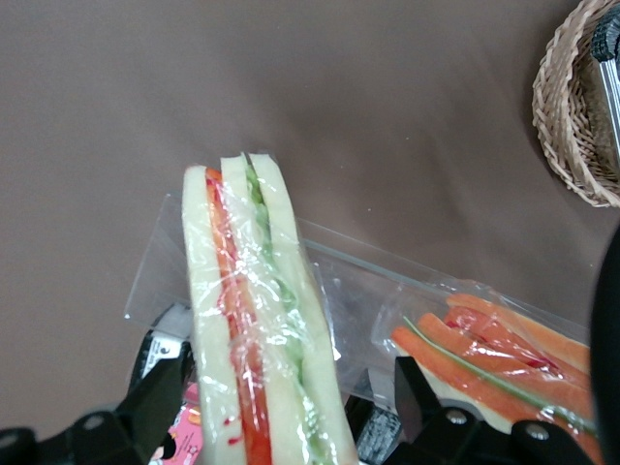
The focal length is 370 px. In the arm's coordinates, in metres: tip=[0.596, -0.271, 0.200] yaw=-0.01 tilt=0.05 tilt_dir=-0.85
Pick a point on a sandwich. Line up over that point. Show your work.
Sandwich: pixel (257, 320)
Spot straight below the gripper: (290, 361)
Gap right in the picture ≈ -0.011 m
Gap up in the picture ≈ 0.024 m
Picture right, in the arm's axes = (cos(yaw), sin(yaw)) = (cos(-0.01), sin(-0.01)) = (1.000, -0.010)
Picture up, in the arm's axes = (-sin(yaw), cos(yaw)) = (0.010, 1.000)
Move = gap right × picture right + gap up × picture up = -0.011 × (1.000, -0.010) + 0.024 × (0.010, 1.000) = (-0.011, 0.024) m
New position = tip + move = (0.596, -0.271) + (-0.011, 0.024) = (0.585, -0.247) m
Distance to move = √((-0.011)² + 0.024²) = 0.026 m
Lined up to begin with (within 0.02 m)? 0.026 ≥ 0.02, so no
